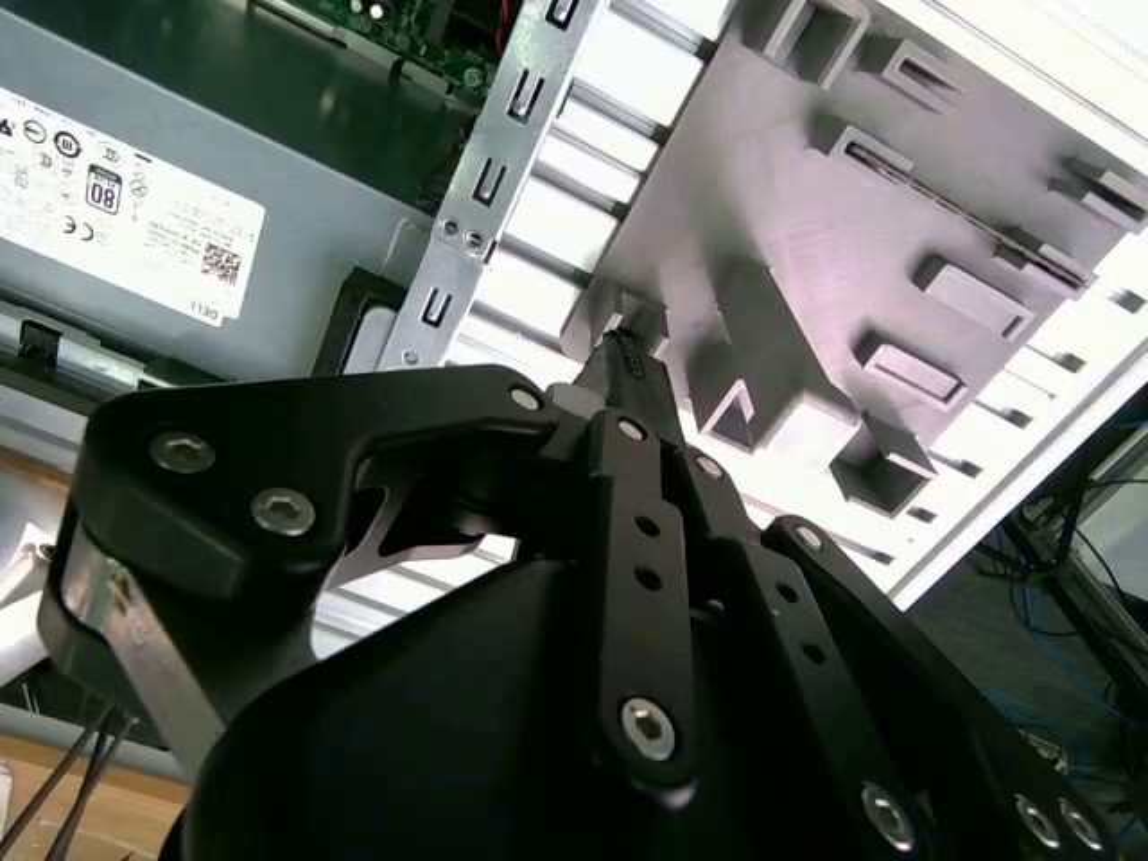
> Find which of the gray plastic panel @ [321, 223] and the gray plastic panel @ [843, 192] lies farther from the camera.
the gray plastic panel @ [843, 192]
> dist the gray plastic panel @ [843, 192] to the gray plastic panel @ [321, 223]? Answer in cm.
24.7 centimeters
